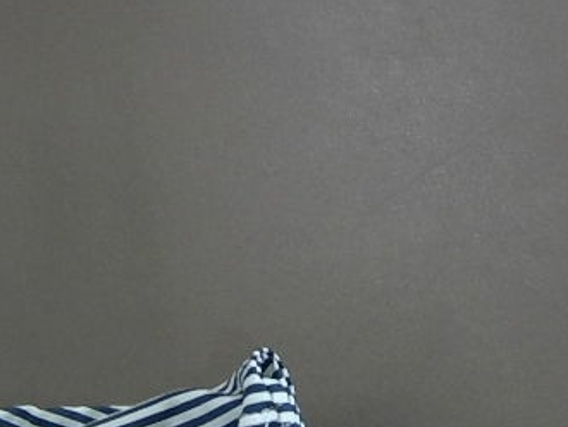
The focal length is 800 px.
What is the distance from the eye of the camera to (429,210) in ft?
1.048

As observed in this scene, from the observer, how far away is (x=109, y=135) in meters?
0.347

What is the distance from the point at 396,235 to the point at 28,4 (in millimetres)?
211

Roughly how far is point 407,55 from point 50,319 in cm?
18.7

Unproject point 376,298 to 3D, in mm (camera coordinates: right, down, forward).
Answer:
(35, 33, 307)

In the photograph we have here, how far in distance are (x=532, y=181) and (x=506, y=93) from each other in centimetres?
4.1

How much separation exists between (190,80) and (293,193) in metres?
0.074

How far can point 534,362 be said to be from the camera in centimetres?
29.3

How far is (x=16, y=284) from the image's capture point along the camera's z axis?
1.059 feet

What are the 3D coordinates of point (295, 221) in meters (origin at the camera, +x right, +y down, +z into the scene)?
(0.004, 0.003, 0.323)

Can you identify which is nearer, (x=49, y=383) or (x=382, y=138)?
(x=49, y=383)

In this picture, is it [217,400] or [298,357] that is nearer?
[217,400]

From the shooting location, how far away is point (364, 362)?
298 millimetres

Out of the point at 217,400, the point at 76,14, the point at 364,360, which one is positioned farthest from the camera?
the point at 76,14

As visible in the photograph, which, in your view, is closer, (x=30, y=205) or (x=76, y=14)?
(x=30, y=205)

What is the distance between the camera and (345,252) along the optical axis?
1.035ft

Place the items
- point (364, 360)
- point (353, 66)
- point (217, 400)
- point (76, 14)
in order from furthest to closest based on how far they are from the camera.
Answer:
1. point (76, 14)
2. point (353, 66)
3. point (364, 360)
4. point (217, 400)

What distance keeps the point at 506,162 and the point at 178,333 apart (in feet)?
0.485

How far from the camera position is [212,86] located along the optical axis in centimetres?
35.2

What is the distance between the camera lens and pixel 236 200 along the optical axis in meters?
0.328

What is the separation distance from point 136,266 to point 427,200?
12.0 centimetres

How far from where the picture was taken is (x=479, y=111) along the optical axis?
335 mm

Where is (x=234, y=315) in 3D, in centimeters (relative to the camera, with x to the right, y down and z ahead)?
(-1.9, 4.0, 30.9)
